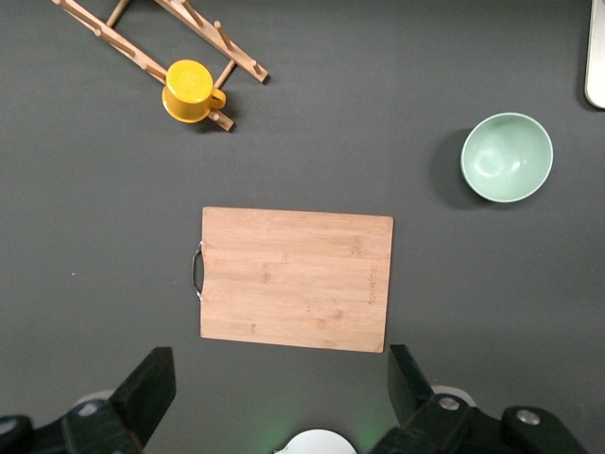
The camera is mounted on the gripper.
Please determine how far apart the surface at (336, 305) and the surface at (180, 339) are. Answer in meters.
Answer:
0.299
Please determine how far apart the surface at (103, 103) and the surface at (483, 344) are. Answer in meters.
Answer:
0.799
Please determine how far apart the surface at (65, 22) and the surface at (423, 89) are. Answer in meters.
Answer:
0.637
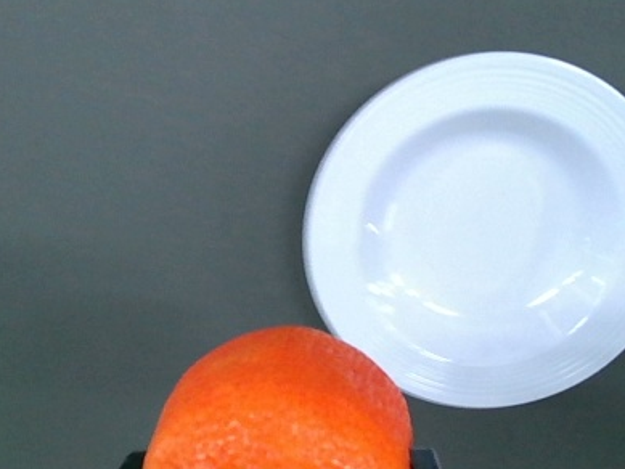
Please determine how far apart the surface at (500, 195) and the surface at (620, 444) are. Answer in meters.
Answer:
0.207
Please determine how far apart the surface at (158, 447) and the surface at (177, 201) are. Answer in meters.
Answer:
0.298
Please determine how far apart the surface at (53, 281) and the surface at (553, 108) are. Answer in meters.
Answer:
0.346
